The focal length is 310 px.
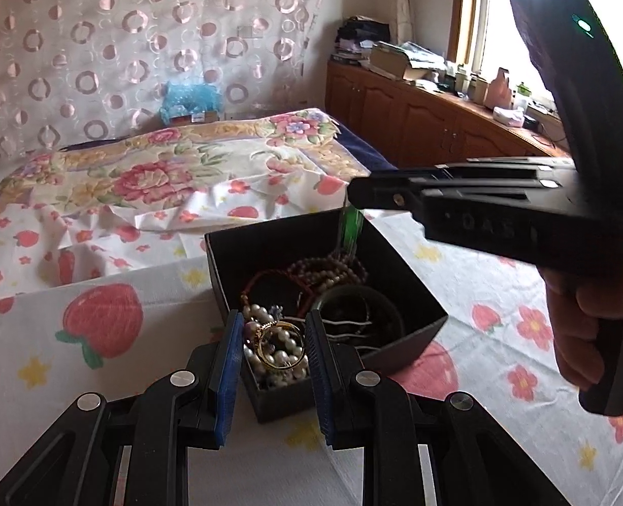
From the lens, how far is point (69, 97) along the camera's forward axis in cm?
124.7

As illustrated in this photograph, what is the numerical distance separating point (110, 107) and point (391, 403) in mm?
2036

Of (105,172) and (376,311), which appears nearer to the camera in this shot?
(376,311)

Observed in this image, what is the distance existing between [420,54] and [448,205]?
1785 millimetres

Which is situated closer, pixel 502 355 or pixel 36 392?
pixel 36 392

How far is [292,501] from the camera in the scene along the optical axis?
13.9cm

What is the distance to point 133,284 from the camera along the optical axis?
24.1 centimetres

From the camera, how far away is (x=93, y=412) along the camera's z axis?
57mm

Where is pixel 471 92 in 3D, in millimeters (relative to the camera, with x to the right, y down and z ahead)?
(922, -871, 1407)

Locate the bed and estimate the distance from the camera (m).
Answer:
(194, 165), 0.976 m

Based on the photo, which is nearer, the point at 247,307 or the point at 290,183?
the point at 247,307

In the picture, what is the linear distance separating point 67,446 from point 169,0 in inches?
79.57

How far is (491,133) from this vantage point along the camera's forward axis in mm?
1115

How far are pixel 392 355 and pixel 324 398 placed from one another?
0.110 m

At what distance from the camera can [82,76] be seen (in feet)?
3.987

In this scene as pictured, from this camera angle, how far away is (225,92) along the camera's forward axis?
5.751 ft

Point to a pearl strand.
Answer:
(281, 357)

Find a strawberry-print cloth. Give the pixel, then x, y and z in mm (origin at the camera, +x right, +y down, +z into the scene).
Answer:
(113, 383), at (-135, 94, 173)

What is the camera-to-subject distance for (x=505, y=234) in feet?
0.268

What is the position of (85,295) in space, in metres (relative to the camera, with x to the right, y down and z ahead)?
(-0.198, 0.040, 0.222)
